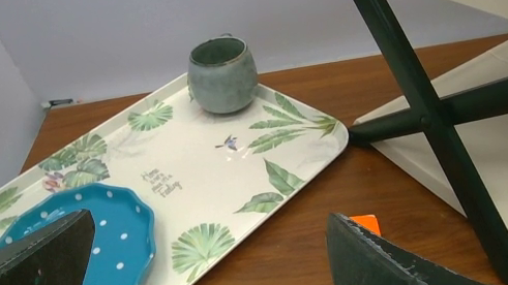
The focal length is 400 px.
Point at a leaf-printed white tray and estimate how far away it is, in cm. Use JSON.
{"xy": [213, 175], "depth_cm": 49.8}
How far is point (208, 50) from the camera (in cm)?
56.7
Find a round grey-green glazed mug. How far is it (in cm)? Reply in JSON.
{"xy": [221, 73], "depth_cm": 52.3}
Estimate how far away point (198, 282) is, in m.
0.40
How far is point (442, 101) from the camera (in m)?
0.34
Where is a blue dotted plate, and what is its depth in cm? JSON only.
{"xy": [123, 247], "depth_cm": 42.7}
